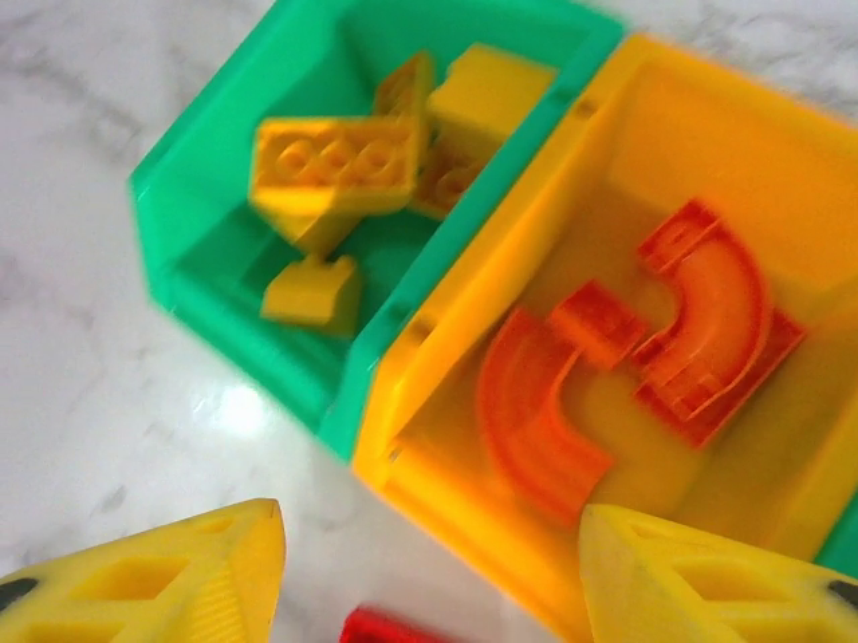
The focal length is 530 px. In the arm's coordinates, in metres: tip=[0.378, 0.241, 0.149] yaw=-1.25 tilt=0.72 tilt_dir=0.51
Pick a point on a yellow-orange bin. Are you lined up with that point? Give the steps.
Yellow-orange bin: at (456, 402)
Spot straight below the gripper: (476, 502)
Gap right in the picture ≈ -0.011 m
Gap up in the picture ≈ 0.040 m
Picture right, in the arm's axes = (cos(yaw), sin(yaw)) = (cos(-1.25), sin(-1.25)) = (0.315, -0.949)
Picture up, in the arm's axes = (-sin(yaw), cos(yaw)) = (0.949, 0.315)
Move = gap right × picture right + gap up × picture up = -0.011 × (0.315, -0.949) + 0.040 × (0.949, 0.315) = (0.034, 0.023) m
Target = tip + move = (0.378, 0.241) + (0.034, 0.023) = (0.412, 0.264) m
Distance to move = √(0.034² + 0.023²) = 0.041 m
Lined up (within 0.02 m)? 0.041 ≥ 0.02, so no
